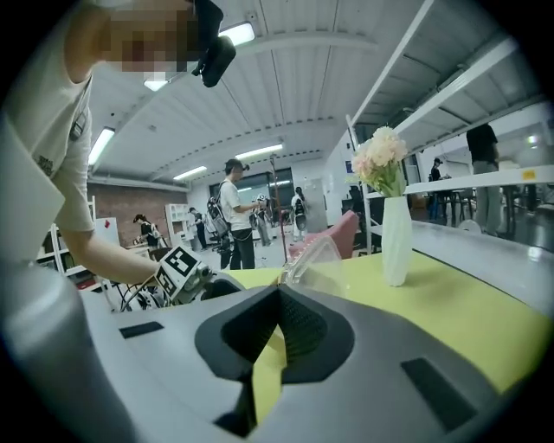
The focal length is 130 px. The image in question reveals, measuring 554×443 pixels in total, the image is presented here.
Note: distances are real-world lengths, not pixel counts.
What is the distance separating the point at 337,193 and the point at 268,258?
125.78 inches

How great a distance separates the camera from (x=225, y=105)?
172.3 centimetres

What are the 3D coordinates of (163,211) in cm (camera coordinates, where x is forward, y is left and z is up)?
(385.3, 413.4, 35.8)

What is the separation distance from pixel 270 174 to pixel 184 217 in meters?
3.758

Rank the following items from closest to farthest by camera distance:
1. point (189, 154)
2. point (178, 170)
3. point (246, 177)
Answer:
point (189, 154)
point (178, 170)
point (246, 177)

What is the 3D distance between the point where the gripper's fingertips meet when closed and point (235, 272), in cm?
46.8

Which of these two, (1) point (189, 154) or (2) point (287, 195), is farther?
(2) point (287, 195)

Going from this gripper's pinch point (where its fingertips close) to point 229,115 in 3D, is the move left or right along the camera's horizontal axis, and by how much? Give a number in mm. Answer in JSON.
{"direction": "left", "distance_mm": 891}

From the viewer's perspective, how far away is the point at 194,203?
4755 millimetres

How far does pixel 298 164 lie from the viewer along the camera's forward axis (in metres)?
4.391

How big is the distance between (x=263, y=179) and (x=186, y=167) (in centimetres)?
265.7

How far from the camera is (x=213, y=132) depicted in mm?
2388

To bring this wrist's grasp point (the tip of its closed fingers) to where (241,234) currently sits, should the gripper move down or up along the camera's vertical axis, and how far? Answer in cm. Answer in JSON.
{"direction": "down", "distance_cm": 10.5}

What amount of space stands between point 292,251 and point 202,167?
11.374 feet

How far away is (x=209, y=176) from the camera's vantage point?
464.9 cm

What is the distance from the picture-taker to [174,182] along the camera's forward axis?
4126 mm

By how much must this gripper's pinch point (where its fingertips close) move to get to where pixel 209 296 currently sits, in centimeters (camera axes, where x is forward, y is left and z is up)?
(15.7, 15.2, -12.3)

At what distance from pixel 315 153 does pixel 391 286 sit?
4.907m

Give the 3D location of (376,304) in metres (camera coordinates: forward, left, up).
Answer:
(0.207, -0.205, -0.174)

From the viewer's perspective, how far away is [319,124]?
2.525 metres

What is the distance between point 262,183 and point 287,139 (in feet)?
6.086

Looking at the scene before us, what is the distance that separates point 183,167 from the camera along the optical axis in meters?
3.461

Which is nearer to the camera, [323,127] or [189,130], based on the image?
[189,130]

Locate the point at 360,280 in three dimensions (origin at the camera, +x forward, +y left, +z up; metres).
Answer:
(0.307, -0.228, -0.163)

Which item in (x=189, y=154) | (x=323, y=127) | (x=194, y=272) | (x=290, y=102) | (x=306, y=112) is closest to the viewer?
(x=194, y=272)

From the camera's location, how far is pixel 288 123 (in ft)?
8.368

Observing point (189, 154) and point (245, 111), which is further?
point (189, 154)
